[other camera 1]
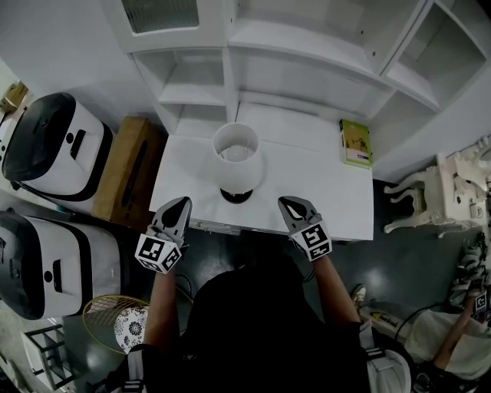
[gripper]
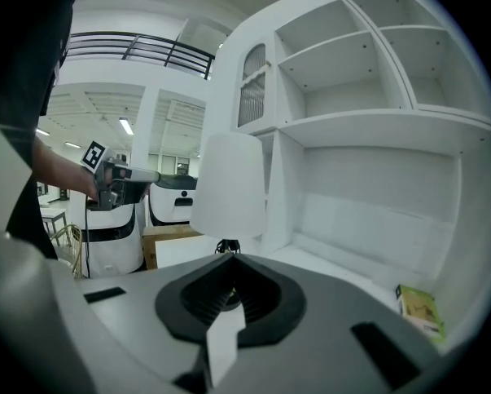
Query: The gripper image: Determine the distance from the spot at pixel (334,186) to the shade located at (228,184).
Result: Roughly 500 millimeters.
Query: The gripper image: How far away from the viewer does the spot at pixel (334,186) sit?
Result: Roughly 471 millimeters.
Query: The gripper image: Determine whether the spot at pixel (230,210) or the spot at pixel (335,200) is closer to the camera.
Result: The spot at pixel (230,210).
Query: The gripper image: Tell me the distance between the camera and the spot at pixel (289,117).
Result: Roughly 435 millimeters.
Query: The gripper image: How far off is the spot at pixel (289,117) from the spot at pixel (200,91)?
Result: Roughly 2017 millimeters.
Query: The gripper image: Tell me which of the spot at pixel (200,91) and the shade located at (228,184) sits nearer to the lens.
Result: The shade located at (228,184).
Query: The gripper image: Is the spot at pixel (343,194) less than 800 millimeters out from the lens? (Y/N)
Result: Y.
